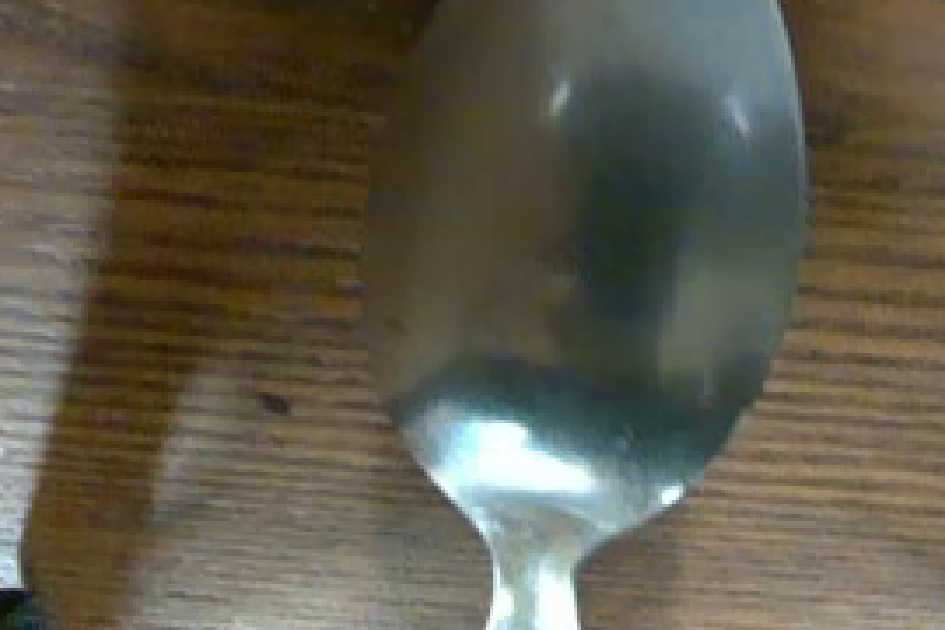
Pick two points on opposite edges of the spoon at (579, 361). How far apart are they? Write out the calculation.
Actual size ≈ 2.6 cm
Opposite edges: (370, 305), (745, 407)
Size in pixels = sqrt((745 - 370)^2 + (407 - 305)^2) = 389 px
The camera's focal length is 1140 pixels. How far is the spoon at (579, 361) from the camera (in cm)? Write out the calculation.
Distance from the camera = focal length * actual size / size in pixels = 1140 * 2.6 / 389 = 7.6 cm
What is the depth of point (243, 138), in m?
0.081
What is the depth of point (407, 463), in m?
0.091
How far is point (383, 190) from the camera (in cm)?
7.7
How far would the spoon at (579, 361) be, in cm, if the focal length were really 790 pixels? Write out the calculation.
Distance from the camera = focal length * actual size / size in pixels = 790 * 2.6 / 389 = 5.3 cm
